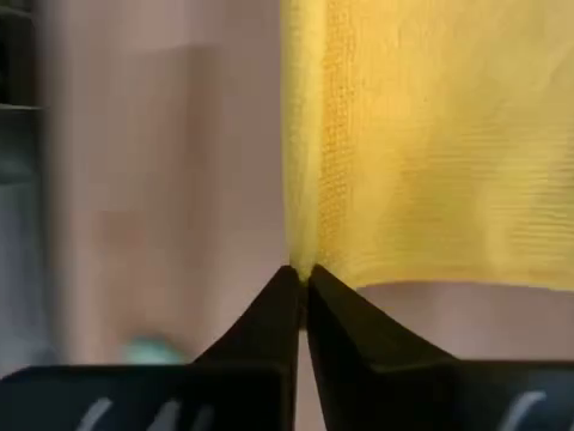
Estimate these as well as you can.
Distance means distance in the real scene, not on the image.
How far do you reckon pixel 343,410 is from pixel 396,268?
6.2 cm

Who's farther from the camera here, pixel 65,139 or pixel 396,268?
pixel 65,139

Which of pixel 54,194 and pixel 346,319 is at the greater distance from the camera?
pixel 54,194

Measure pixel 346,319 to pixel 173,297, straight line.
11.2 cm

